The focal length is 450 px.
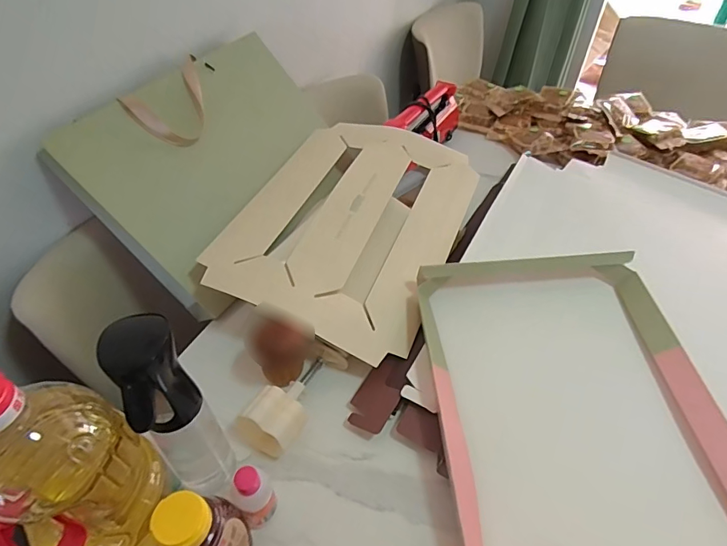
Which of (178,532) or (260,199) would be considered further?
(260,199)

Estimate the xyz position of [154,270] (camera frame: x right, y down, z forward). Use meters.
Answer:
(-0.309, -0.004, 0.661)

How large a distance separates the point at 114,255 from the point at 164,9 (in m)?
0.37

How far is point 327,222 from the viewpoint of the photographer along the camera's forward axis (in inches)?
25.39

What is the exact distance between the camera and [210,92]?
2.353 feet

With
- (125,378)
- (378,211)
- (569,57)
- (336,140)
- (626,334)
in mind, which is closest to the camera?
(125,378)

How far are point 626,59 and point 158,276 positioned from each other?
151.5cm

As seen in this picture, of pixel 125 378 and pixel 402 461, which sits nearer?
pixel 125 378

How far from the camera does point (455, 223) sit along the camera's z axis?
0.70 meters

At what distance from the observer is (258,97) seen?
80.5cm

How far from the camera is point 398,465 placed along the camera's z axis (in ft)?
1.66

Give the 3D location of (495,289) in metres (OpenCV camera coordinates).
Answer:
(0.182, 0.023, 0.620)

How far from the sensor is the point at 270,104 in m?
0.83

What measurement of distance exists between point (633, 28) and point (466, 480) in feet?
4.91

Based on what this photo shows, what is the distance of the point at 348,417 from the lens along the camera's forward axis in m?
0.54

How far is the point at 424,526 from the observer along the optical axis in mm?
465

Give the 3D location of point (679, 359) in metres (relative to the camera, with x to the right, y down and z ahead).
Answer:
(0.370, 0.101, 0.522)

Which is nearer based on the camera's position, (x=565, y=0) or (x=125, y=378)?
(x=125, y=378)

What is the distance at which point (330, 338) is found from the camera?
56.1cm

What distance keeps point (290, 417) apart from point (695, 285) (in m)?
0.63

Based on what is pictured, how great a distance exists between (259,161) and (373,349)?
1.390 feet

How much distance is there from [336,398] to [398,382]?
0.08 metres

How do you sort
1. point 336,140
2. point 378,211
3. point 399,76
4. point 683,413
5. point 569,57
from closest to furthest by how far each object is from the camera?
point 683,413 < point 378,211 < point 336,140 < point 399,76 < point 569,57
